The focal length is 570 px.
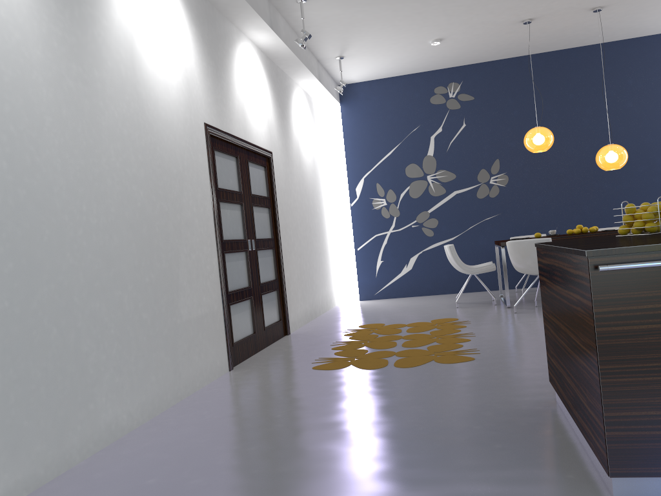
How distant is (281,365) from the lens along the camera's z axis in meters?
4.74

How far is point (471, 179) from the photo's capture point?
8.84m

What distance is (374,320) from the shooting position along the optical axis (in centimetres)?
691

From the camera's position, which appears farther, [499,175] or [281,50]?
[499,175]

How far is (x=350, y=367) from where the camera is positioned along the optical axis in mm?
4402

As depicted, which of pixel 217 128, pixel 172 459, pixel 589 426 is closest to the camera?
pixel 589 426

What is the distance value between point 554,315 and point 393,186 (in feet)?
21.4

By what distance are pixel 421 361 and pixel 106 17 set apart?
317 centimetres

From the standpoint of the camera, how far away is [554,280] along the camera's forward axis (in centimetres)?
263

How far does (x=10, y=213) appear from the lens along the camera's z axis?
257cm

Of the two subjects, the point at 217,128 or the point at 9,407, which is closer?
the point at 9,407

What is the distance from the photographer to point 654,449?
1878 millimetres

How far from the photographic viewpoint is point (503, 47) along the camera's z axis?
8.14m

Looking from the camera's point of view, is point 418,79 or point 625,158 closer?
point 625,158

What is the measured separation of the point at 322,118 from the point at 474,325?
4.79 m

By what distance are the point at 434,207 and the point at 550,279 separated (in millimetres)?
6290

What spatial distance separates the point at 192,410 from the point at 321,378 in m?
0.97

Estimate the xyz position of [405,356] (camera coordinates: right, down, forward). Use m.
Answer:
(0.60, 0.87, 4.59)

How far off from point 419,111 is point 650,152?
11.1 feet

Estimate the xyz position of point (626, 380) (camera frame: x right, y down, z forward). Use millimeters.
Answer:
(977, 438, 1890)

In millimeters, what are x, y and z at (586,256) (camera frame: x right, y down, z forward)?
(862, 29, 1927)

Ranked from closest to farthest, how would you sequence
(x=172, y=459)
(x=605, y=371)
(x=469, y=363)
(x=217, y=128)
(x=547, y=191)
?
(x=605, y=371) < (x=172, y=459) < (x=469, y=363) < (x=217, y=128) < (x=547, y=191)

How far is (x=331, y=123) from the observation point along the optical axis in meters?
9.59
